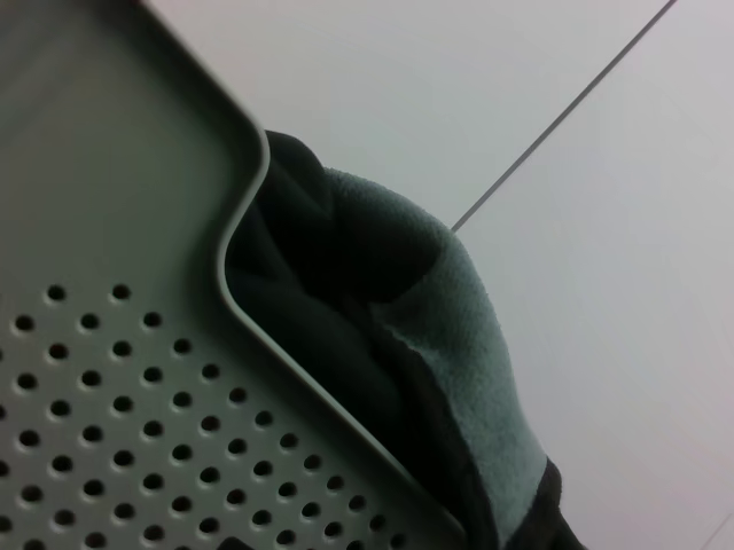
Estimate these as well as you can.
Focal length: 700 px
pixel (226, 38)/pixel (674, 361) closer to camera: pixel (226, 38)
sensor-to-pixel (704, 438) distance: 61.2 centimeters
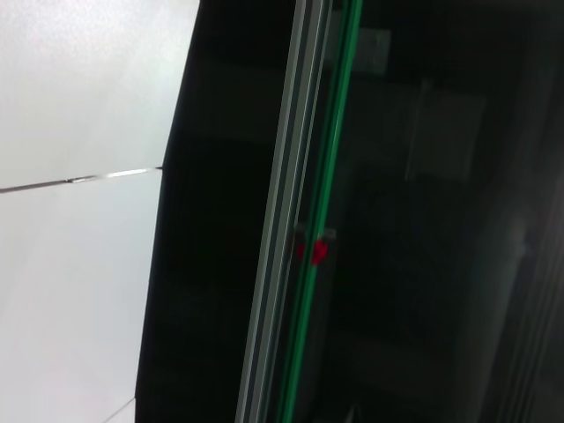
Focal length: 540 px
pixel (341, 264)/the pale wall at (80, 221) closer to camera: the pale wall at (80, 221)
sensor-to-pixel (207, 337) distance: 230.3 centimeters
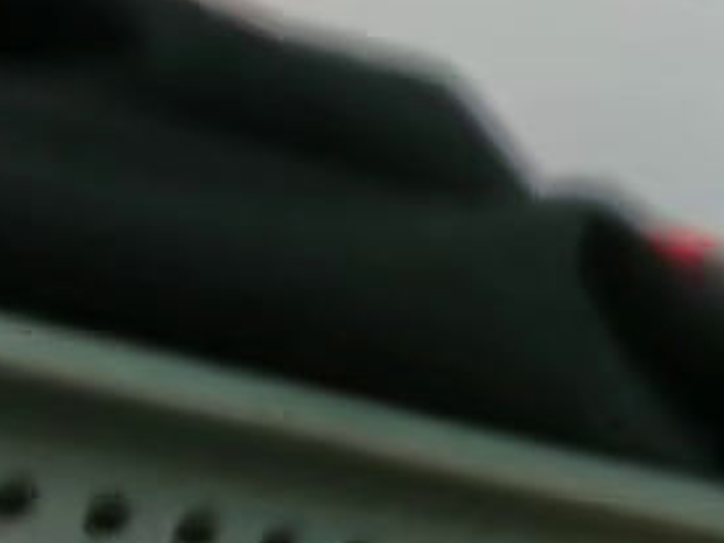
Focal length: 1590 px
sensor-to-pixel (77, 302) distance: 16.3 centimeters
